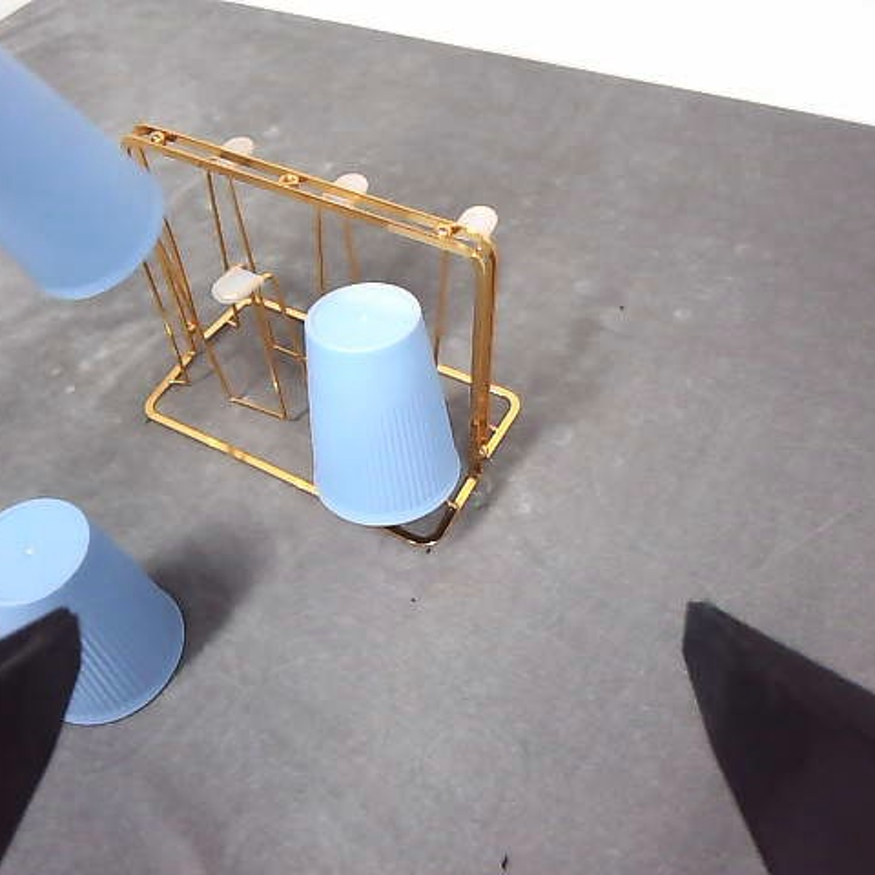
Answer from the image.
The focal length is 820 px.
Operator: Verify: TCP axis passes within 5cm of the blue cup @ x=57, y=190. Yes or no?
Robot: no
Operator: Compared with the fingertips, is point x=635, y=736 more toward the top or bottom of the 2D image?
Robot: bottom
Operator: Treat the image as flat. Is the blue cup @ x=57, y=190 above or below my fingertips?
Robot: above
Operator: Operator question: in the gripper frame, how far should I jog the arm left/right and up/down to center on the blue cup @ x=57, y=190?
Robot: left 11.2cm and up 4.8cm
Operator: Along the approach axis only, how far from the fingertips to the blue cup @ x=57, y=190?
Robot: 19.0cm
